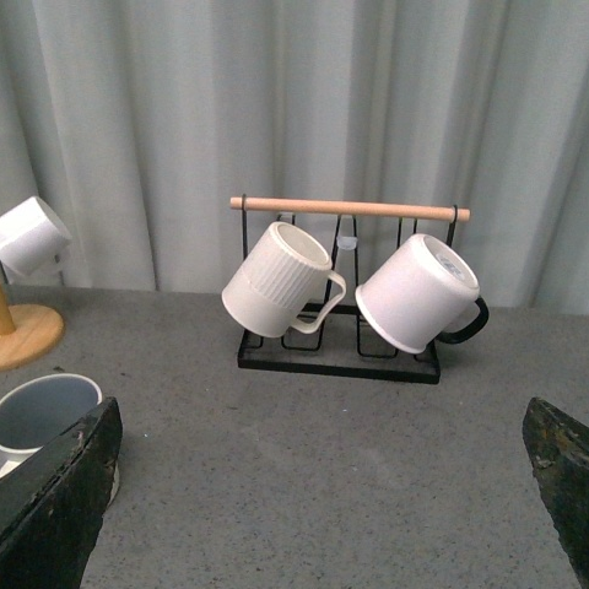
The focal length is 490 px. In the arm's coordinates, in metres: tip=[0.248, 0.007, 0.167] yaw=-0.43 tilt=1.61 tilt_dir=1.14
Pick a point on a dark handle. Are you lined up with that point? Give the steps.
Dark handle: pixel (459, 336)
Where the gripper would land if lowered straight down: below the picture
Gap right in the picture ≈ 0.181 m
Gap up in the picture ≈ 0.355 m
Picture right, in the arm's axes = (cos(yaw), sin(yaw)) = (cos(-0.43), sin(-0.43)) = (0.909, -0.417)
Picture up, in the arm's axes = (-sin(yaw), cos(yaw)) = (0.417, 0.909)
Move = gap right * picture right + gap up * picture up = 0.181 * (0.909, -0.417) + 0.355 * (0.417, 0.909) = (0.313, 0.247) m
New position = tip + move = (0.248, 0.007) + (0.313, 0.247) = (0.561, 0.254) m
Length of the move = sqrt(0.313^2 + 0.247^2) = 0.399 m
Lined up (within 0.02 m)? 0.399 >= 0.02, so no
